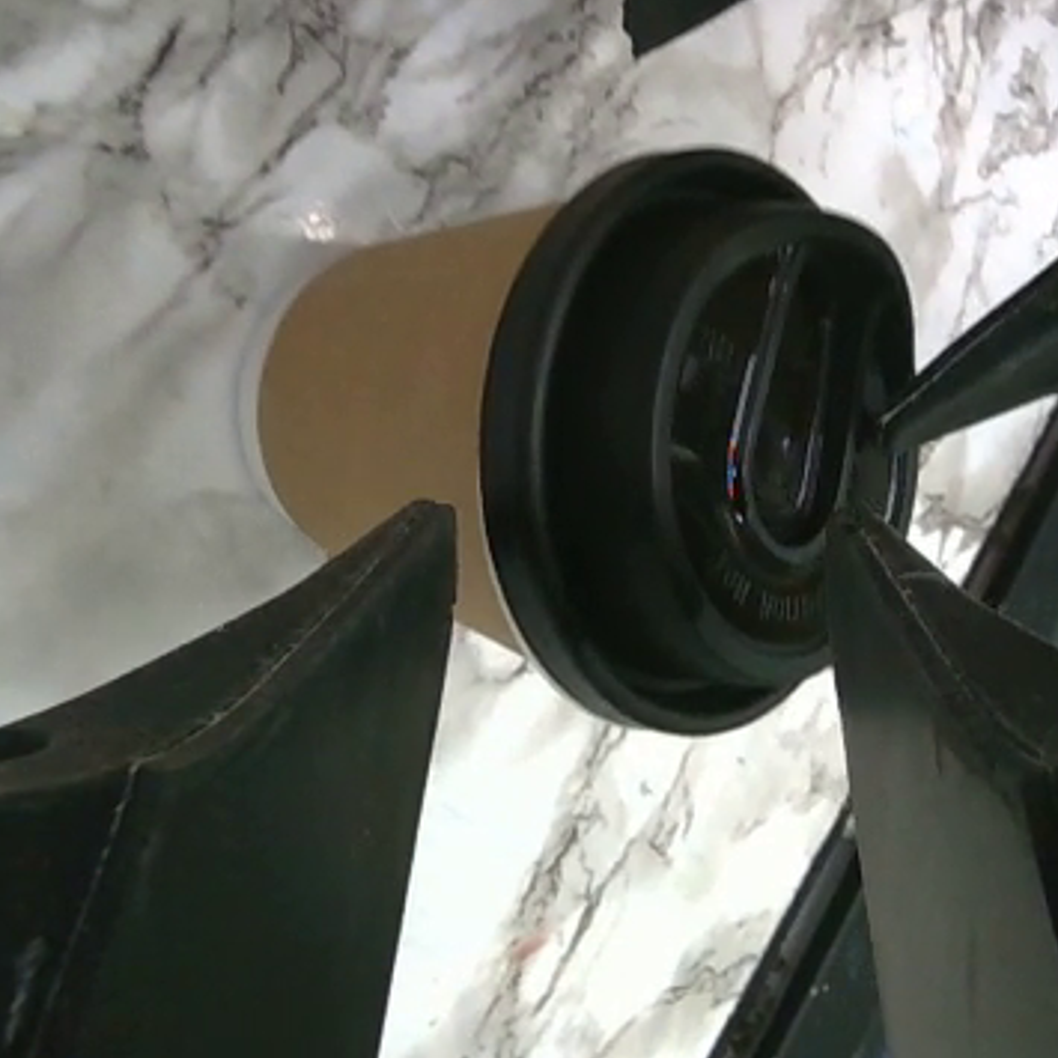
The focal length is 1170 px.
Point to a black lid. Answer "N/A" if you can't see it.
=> (x=680, y=445)
